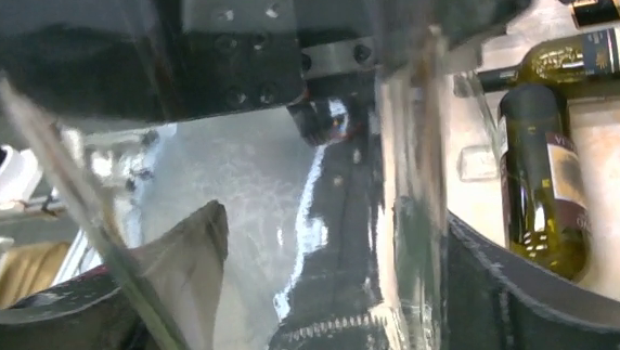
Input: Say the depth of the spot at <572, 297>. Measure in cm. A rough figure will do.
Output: Estimated at 7 cm.
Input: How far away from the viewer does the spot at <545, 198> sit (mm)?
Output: About 411 mm from the camera.
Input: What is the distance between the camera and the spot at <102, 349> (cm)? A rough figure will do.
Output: About 7 cm.
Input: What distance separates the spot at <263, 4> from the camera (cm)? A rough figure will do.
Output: 10 cm from the camera.
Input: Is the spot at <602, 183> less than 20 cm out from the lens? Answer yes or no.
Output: no
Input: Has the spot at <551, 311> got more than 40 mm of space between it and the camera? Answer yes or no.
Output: yes
